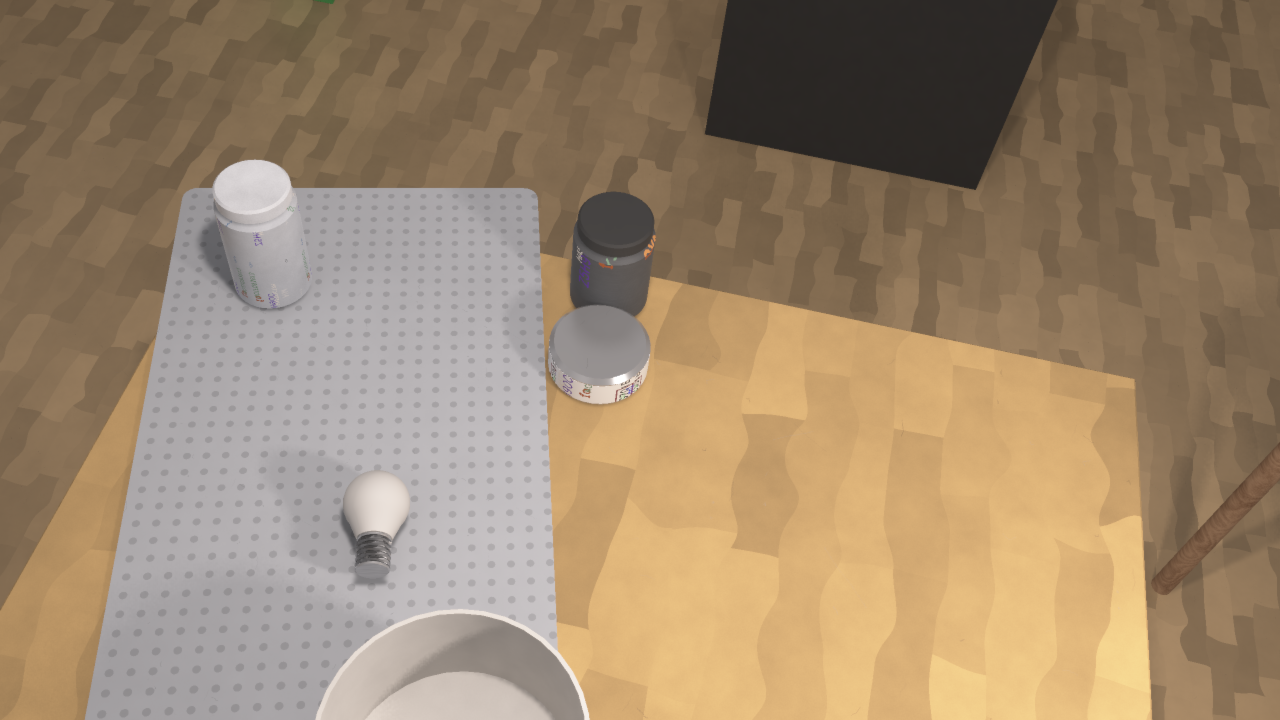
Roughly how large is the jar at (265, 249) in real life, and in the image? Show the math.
Physical span ≈ 12.7 cm
Opposite edges: (244, 161), (280, 306)
Span in pixels = sqrt((280 - 244)^2 + (306 - 161)^2) = 149 px
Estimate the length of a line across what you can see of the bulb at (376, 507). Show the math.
Physical span ≈ 7.8 cm
Opposite edges: (376, 470), (376, 577)
Span in pixels = 577 - 470 = 107 px
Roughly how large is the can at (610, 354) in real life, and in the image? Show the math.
Physical span ≈ 8.2 cm
Opposite edges: (549, 350), (648, 358)
Span in pixels = sqrt((648 - 549)^2 + (358 - 350)^2) = 99 px
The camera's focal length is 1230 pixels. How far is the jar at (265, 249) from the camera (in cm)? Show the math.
Depth = focal length * physical span / span in pixels = 1230 * 12.7 / 149 = 104.8 cm
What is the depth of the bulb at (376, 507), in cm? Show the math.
Depth = focal length * physical span / span in pixels = 1230 * 7.8 / 107 = 89.7 cm
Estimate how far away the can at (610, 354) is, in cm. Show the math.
Depth = focal length * physical span / span in pixels = 1230 * 8.2 / 99 = 101.9 cm
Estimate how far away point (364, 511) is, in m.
0.904
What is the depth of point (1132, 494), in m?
1.025
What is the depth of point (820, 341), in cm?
109.3
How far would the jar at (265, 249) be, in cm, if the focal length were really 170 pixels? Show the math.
Depth = focal length * physical span / span in pixels = 170 * 12.7 / 149 = 14.5 cm
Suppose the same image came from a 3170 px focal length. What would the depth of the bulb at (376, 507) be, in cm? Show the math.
Depth = focal length * physical span / span in pixels = 3170 * 7.8 / 107 = 231.1 cm
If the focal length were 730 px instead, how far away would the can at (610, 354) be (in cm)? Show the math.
Depth = focal length * physical span / span in pixels = 730 * 8.2 / 99 = 60.5 cm
